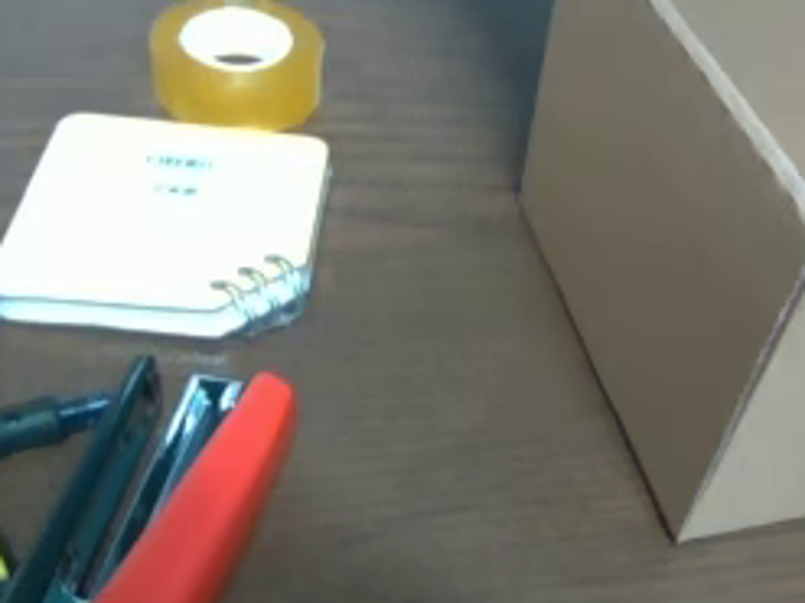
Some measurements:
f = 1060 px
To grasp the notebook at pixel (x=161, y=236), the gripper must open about 8.0 cm.
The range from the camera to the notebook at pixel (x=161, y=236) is 28.8 cm.
